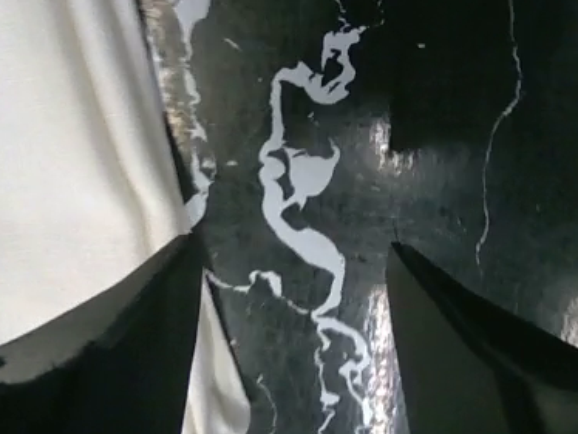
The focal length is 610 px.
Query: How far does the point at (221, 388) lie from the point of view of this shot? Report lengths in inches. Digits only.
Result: 9.3
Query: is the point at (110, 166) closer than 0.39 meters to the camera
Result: Yep.
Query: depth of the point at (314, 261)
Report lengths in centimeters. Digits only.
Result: 19.6
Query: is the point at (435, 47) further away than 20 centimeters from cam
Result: Nope.
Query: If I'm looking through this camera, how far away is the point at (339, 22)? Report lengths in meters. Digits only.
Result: 0.151
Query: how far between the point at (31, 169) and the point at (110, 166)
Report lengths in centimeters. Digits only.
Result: 2.4
